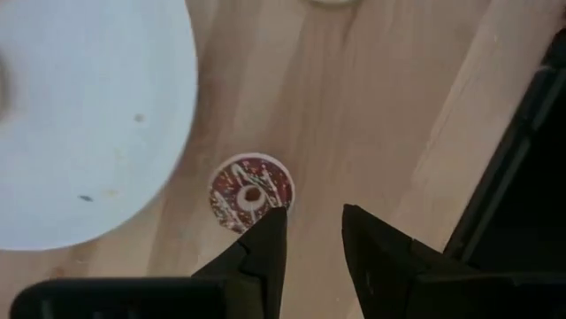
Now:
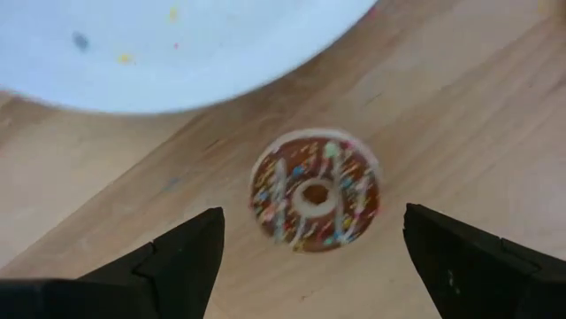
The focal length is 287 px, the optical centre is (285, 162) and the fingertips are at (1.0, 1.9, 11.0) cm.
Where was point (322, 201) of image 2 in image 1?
[259, 195]
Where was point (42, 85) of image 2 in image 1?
[82, 231]
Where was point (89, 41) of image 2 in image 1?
[89, 195]
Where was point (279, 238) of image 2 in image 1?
[245, 230]
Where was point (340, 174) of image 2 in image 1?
[250, 177]
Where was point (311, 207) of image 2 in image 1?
[255, 202]
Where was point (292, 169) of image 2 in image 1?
[224, 192]
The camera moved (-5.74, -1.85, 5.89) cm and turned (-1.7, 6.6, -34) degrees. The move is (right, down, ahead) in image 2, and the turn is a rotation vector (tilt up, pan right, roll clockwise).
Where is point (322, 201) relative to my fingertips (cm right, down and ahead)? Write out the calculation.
Match in image 1: (259, 195)
Lens distortion: small
Corrected for the turn = (259, 195) rotated by (1.7, -6.6, 34) degrees = (215, 157)
Parallax in x = 215 − 322 = -107 px
Pixels from centre = 215 − 285 = -70 px
Depth = (focal length × move right − pixels from centre × move ahead) / parallax = (287 × (-5.74) − (-70) × 5.89) / (-107) = (-1647.38 − (-412.3)) / (-107) = -1235.08 / (-107) = 11.5 cm
Right of the camera = (x − centre x) × depth / focal length = (322 − 285) × 11.5 / 287 = 1.5 cm
Down from the camera = (y − centre y) × depth / focal length = (201 − 162) × 11.5 / 287 = 1.6 cm
From the fingertips = (right, down, depth) − fingertips = (1.5, 1.6, 11.5) − (1.0, 1.9, 11.0) = (0.5, -0.3, 0.5) cm
Between the fingers? maybe
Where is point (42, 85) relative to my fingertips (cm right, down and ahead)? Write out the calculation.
Match in image 1: (82, 231)
Lens distortion: small, but the point shifts too little to triangulate reliably
Depth by eye ≈ 9.0 cm
Right of the camera = (x − centre x) × depth / focal length = (42 − 285) × 9.0 / 287 = -7.6 cm
Down from the camera = (y − centre y) × depth / focal length = (85 − 162) × 9.0 / 287 = -2.4 cm
From the fingertips = (right, down, depth) − fingertips = (-7.6, -2.4, 9.0) − (1.0, 1.9, 11.0) = (-8.6, -4.3, -2.0) cm
Between the fingers? no
